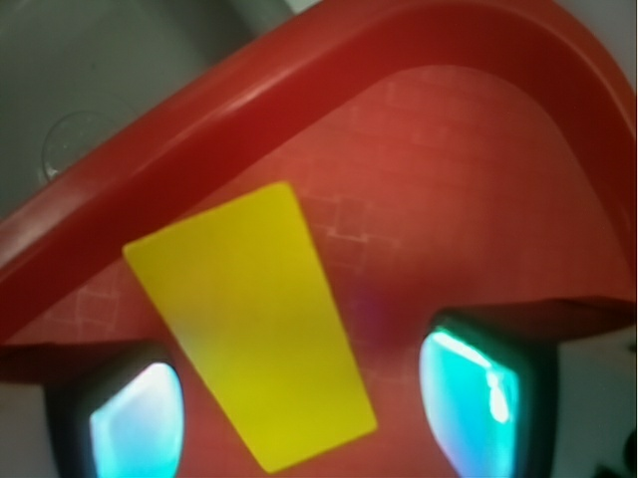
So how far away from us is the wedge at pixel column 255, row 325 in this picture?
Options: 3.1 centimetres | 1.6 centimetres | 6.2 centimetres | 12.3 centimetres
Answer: 6.2 centimetres
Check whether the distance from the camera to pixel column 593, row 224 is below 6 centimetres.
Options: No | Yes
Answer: No
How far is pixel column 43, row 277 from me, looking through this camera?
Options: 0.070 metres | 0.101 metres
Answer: 0.070 metres
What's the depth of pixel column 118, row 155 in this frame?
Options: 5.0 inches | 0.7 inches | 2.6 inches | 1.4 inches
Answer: 2.6 inches
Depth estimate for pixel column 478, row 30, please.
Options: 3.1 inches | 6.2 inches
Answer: 3.1 inches
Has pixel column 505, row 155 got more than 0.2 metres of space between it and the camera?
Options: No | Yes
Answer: No
